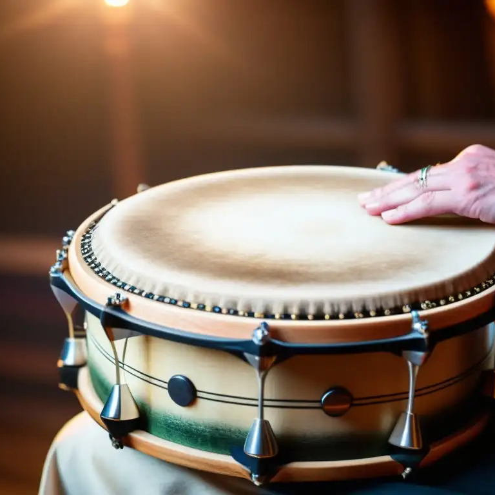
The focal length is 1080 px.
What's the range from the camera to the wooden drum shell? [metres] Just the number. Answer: 0.806
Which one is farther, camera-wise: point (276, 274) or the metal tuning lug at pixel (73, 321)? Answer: metal tuning lug at pixel (73, 321)
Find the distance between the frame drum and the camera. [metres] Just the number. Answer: 0.776
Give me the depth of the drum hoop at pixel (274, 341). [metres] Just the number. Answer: 0.771
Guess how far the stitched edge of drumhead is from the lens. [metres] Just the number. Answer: 0.782
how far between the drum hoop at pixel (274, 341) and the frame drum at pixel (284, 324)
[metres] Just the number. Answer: 0.015
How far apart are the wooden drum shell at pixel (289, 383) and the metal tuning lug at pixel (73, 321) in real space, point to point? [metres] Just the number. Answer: 0.243
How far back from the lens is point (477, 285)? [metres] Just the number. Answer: 0.834
